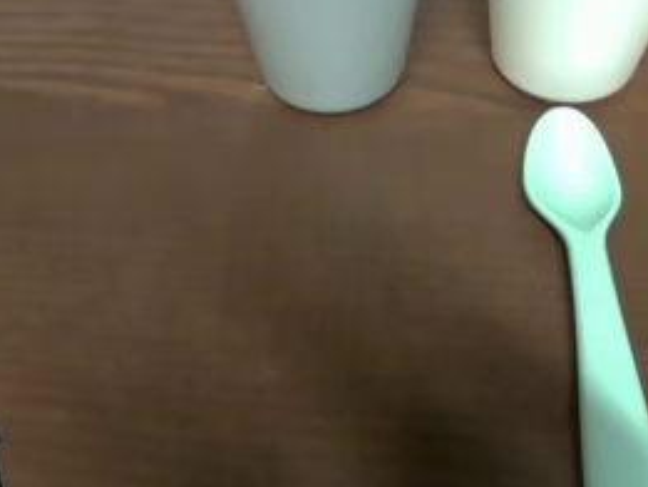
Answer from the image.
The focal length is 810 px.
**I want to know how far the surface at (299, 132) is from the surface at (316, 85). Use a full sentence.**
The direct distance between the surface at (299, 132) and the surface at (316, 85) works out to 0.020 metres.

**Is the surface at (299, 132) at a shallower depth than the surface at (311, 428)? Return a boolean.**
False

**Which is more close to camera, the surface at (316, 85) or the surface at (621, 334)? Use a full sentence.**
For the surface at (316, 85) versus the surface at (621, 334), closer to the camera is the surface at (621, 334).

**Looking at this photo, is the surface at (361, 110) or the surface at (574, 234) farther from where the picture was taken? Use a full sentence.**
Of the pair the surface at (361, 110) and the surface at (574, 234), the one farther out is the surface at (361, 110).

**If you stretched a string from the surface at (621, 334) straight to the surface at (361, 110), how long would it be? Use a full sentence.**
The Euclidean distance from the surface at (621, 334) to the surface at (361, 110) measures 0.132 metres.

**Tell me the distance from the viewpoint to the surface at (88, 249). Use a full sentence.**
In camera coordinates, the surface at (88, 249) has a depth of 0.278 metres.

